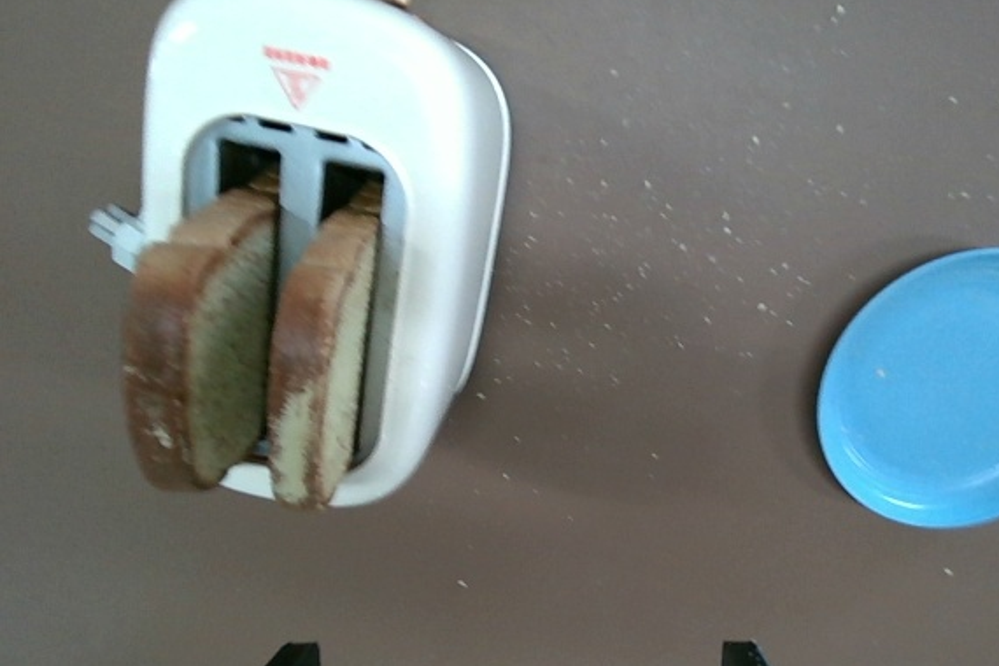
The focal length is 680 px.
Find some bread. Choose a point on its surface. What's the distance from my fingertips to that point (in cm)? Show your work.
Where the fingertips would meet: pixel (524, 656), depth ≈ 16.4 cm
Bread: pixel (321, 323), depth ≈ 21.7 cm
Forward = object depth - fingertip depth = 21.7 - 16.4 = 5.3 cm
Right of the fingertips ≈ -6.8 cm
Down from the fingertips ≈ -8.7 cm
Distance = √(forward² + right² + down²) = √(5.3² + (-6.8)² + (-8.7)²) = 12.2 cm
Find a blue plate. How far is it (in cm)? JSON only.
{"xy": [968, 393], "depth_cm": 46.5}
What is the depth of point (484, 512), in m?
0.51
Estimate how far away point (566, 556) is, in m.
0.52
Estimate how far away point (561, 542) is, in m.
0.52
